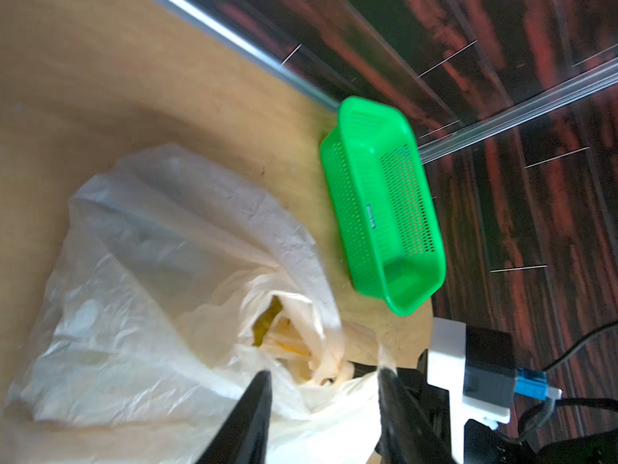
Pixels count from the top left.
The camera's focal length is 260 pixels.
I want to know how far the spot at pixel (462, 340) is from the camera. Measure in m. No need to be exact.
approximately 0.16 m

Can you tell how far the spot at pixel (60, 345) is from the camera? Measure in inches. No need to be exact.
approximately 7 in

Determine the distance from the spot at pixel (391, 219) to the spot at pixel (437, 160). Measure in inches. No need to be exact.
approximately 11 in

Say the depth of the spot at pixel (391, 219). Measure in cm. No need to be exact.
approximately 63 cm

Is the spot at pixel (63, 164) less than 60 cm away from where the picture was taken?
yes

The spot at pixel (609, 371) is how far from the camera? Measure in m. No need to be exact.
approximately 0.47 m

